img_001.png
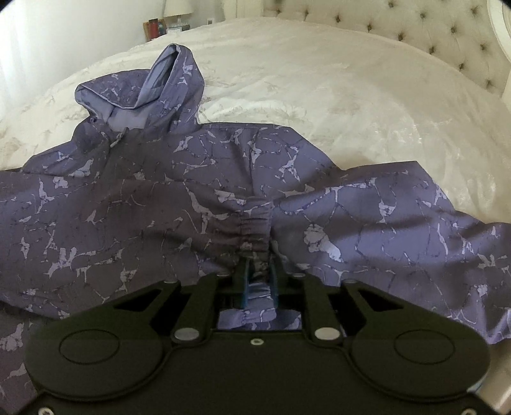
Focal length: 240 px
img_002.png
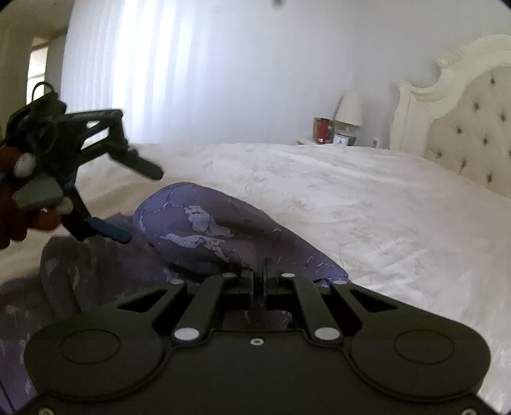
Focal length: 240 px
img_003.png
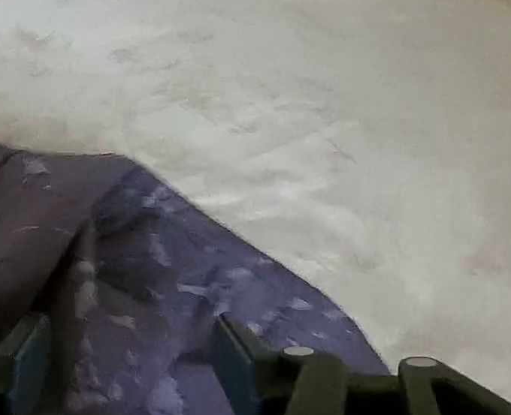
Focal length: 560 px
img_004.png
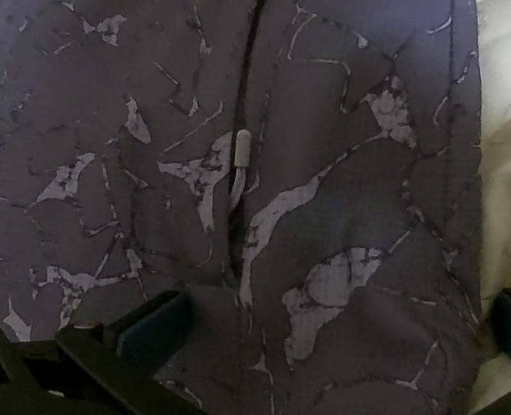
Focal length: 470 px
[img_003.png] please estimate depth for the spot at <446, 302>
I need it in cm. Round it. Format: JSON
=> {"answer_cm": 30}
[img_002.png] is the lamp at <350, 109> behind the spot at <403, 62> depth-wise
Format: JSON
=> {"answer": true}
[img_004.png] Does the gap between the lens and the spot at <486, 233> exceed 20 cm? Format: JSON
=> {"answer": false}
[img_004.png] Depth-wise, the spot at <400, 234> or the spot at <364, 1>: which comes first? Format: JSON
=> {"answer": "spot at <400, 234>"}
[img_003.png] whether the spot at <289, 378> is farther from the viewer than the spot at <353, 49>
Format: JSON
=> {"answer": false}
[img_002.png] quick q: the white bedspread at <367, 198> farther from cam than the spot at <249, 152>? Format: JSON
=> {"answer": false}
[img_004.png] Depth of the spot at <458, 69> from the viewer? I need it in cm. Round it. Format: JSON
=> {"answer_cm": 13}
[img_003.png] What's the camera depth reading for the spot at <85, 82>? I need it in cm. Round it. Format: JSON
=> {"answer_cm": 40}
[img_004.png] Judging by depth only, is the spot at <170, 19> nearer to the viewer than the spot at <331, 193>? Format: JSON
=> {"answer": false}
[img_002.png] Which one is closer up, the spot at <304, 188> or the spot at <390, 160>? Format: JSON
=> {"answer": "spot at <304, 188>"}
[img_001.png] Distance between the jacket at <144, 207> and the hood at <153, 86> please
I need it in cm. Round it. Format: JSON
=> {"answer_cm": 20}
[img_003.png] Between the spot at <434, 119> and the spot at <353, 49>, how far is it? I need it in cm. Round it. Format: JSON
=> {"answer_cm": 15}
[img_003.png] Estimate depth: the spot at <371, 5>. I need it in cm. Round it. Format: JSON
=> {"answer_cm": 78}
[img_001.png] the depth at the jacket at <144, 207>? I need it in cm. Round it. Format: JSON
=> {"answer_cm": 17}
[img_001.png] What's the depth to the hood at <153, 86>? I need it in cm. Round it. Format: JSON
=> {"answer_cm": 27}
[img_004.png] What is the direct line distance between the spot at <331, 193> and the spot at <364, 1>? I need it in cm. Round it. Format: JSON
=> {"answer_cm": 7}
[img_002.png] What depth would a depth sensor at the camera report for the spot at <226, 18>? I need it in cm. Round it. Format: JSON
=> {"answer_cm": 114}
